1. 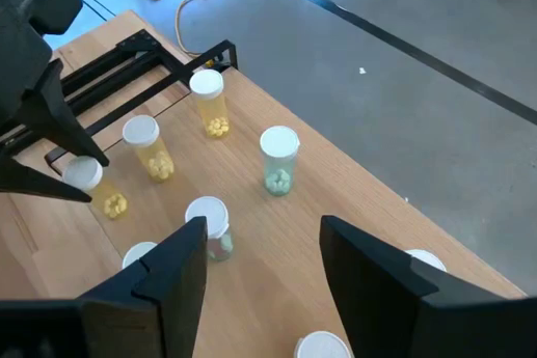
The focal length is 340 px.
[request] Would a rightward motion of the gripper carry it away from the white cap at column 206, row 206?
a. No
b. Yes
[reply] b
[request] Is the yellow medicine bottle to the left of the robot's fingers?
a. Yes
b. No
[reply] a
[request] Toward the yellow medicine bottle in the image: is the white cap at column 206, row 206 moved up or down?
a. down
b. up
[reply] b
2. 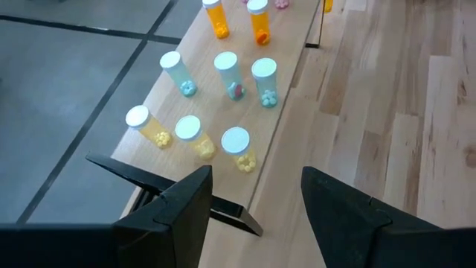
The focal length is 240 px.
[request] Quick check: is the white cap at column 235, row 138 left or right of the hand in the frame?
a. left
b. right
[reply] a
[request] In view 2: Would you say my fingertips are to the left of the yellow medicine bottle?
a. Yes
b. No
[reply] b
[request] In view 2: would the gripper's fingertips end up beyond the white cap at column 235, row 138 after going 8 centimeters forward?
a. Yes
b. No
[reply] b
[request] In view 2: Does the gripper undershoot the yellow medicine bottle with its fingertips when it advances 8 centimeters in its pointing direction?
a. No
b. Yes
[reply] b
